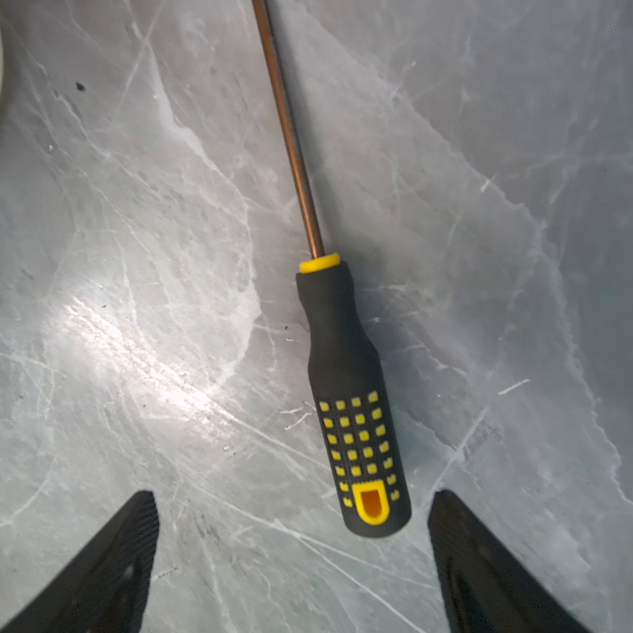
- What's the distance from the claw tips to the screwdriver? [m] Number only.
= 0.041
